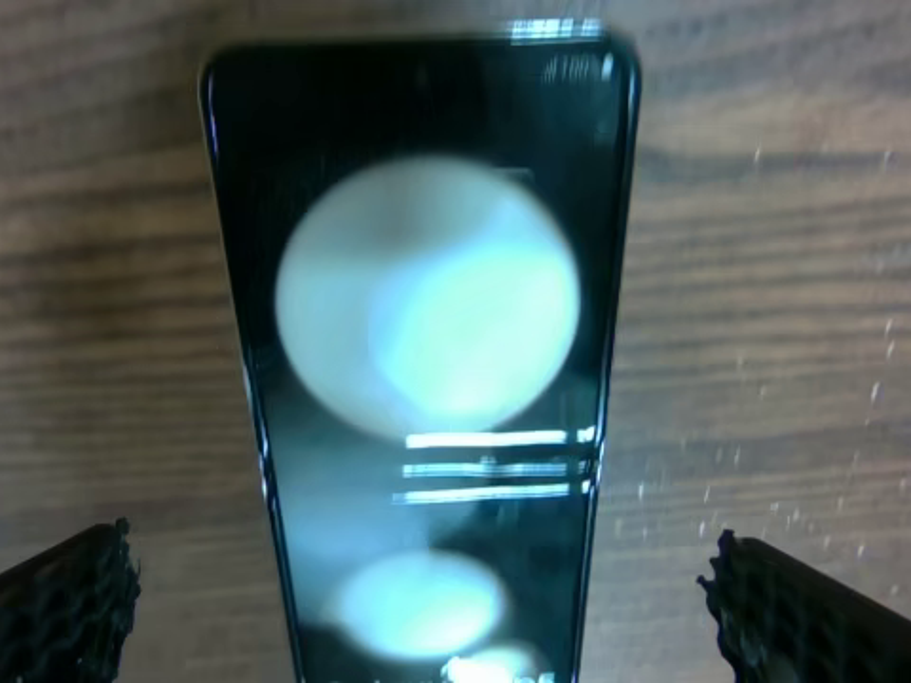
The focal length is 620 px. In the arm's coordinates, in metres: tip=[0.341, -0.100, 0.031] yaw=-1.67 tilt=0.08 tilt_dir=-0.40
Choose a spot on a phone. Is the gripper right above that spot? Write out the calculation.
Phone: at (431, 325)
Where the gripper would land: (422, 440)
Error right in the image ≈ 0.002 m
Error up in the image ≈ 0.025 m
Image right, in the arm's axes = (cos(yaw), sin(yaw)) = (cos(-1.67), sin(-1.67)) = (-0.099, -0.995)
Image up, in the arm's axes = (-sin(yaw), cos(yaw)) = (0.995, -0.099)
Move = error right × image right + error up × image up = 0.002 × (-0.099, -0.995) + 0.025 × (0.995, -0.099) = (0.025, -0.004) m
Goal = tip + move = (0.341, -0.100) + (0.025, -0.004) = (0.366, -0.104) m
Length of the move = √(0.025² + (-0.004)²) = 0.025 m
Lined up (within 0.02 m)? 0.025 ≥ 0.02, so no
